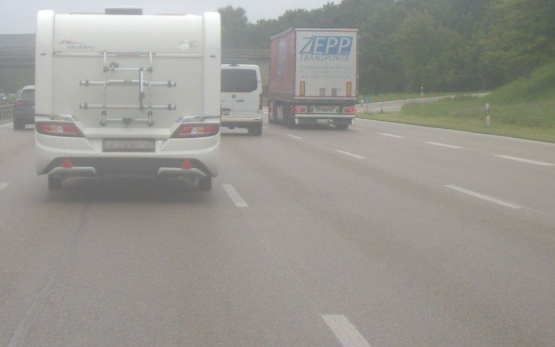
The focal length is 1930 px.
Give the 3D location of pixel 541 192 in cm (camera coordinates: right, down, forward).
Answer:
(385, 27, 2840)

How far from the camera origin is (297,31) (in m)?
74.8

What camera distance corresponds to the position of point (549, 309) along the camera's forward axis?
44.2 ft

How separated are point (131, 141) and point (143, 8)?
5.51 feet

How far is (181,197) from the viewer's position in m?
26.2

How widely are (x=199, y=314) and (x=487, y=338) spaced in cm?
206

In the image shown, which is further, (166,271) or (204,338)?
(166,271)

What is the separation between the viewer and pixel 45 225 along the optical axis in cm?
2076

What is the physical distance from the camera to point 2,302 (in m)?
13.5

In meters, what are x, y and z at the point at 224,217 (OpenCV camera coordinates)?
(-0.62, 0.51, 22.48)

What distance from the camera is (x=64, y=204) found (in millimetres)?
24413

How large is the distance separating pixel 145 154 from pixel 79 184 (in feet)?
2.99

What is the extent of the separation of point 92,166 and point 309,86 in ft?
166

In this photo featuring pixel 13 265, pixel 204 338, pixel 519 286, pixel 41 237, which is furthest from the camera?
pixel 41 237

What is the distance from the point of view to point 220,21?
24140mm

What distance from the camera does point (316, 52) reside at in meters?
74.3

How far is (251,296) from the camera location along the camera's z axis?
14.1 meters

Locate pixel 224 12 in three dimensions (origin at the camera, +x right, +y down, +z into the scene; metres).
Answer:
(-0.67, -2.01, 24.15)

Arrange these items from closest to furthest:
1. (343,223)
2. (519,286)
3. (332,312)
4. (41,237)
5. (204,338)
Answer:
(204,338), (332,312), (519,286), (41,237), (343,223)

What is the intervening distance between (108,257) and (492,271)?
3.43 meters

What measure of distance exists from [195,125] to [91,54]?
1567 millimetres

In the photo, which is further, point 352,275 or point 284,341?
point 352,275
